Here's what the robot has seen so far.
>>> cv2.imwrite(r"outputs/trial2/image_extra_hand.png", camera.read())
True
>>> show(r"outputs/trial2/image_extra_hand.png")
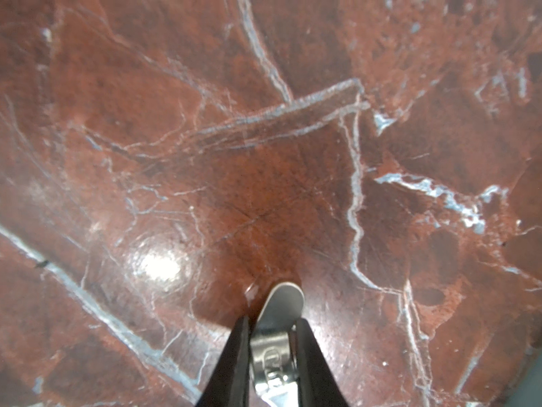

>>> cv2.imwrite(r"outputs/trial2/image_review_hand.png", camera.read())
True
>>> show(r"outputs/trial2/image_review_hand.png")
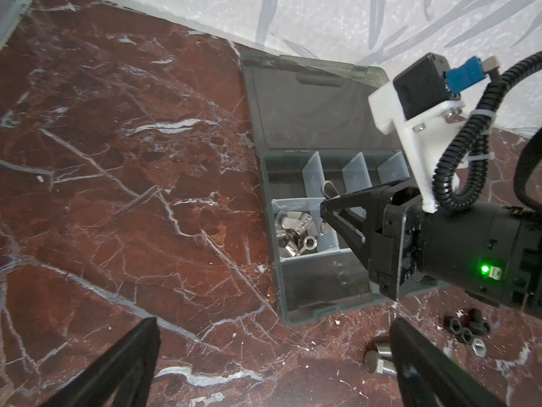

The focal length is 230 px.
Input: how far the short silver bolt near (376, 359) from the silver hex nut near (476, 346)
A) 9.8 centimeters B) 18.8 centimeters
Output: B
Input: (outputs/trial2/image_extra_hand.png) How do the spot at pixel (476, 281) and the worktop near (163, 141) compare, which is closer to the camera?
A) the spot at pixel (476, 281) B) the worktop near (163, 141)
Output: B
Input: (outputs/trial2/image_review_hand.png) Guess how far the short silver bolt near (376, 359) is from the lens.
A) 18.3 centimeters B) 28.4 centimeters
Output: B
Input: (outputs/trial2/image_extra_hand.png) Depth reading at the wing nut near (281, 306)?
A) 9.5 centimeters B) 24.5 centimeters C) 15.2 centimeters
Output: A
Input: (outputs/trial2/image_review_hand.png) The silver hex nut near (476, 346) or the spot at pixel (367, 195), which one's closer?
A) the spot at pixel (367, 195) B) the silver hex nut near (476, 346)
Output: A
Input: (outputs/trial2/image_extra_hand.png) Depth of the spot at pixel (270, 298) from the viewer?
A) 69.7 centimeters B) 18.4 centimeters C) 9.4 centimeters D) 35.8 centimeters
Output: C
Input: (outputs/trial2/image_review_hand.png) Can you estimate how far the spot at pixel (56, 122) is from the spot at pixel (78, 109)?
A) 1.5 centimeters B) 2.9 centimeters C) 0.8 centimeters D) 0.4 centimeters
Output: B
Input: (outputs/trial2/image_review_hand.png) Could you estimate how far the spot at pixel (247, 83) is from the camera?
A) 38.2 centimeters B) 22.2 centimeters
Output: A
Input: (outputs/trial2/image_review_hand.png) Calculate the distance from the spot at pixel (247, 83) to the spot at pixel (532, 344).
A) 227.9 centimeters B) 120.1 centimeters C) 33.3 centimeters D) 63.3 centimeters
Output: D
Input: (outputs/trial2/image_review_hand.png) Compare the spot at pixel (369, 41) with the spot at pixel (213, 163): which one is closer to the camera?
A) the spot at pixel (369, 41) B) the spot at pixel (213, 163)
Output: B
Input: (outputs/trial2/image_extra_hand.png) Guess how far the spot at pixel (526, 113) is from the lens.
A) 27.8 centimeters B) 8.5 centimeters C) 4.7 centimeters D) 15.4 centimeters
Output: B
